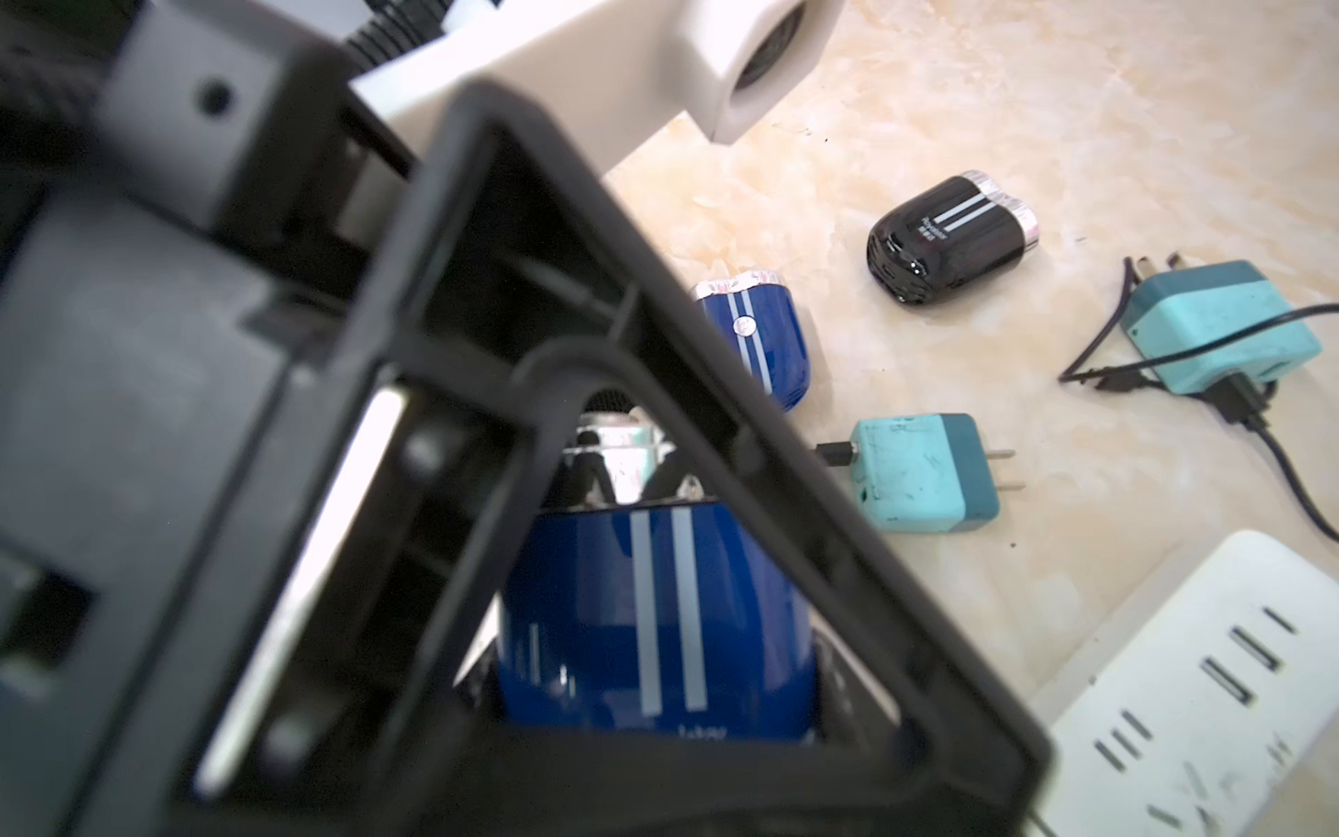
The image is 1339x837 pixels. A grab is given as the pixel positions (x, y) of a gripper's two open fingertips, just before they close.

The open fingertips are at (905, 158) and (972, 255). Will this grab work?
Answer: No

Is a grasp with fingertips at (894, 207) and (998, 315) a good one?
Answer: Yes

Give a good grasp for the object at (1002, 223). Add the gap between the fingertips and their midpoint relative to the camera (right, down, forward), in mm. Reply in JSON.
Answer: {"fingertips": [[865, 223], [971, 326]], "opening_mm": 80, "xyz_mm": [138, -65, 248]}

